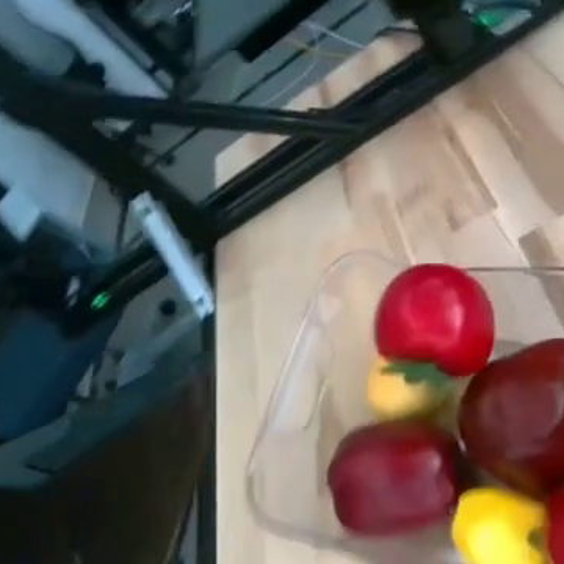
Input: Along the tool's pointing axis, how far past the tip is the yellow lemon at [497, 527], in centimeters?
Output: 10.0 cm
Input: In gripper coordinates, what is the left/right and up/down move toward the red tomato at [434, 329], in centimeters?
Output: 3.3 cm right; 6.2 cm down
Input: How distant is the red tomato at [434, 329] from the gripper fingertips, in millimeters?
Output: 165 mm
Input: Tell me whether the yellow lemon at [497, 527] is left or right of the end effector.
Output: right
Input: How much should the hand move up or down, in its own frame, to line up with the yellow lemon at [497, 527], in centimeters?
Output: 14.7 cm down
